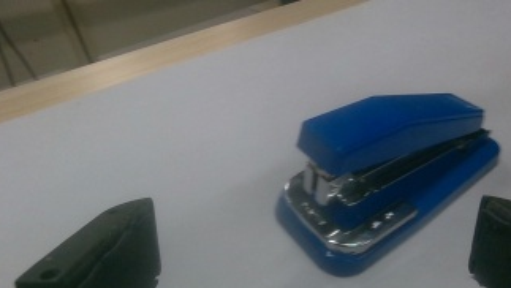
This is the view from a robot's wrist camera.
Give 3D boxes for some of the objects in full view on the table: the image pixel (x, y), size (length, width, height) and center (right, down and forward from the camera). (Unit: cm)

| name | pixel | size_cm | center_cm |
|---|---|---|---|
| blue stapler | [377, 168] | [13.0, 4.8, 5.9] | [7.7, 0.8, 15.7] |

